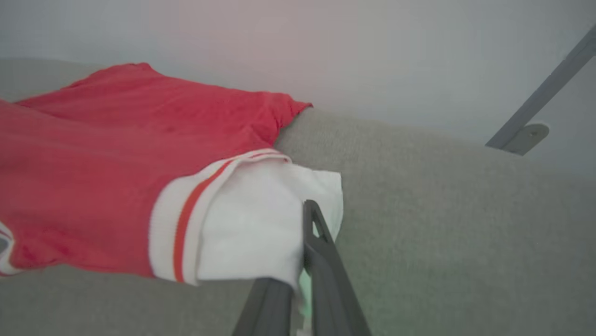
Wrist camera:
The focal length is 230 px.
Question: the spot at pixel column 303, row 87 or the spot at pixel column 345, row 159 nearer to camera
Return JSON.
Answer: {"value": "spot at pixel column 345, row 159"}

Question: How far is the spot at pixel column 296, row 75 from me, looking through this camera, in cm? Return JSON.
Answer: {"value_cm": 38}

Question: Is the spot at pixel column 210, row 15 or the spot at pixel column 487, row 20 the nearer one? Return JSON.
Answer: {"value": "spot at pixel column 487, row 20"}

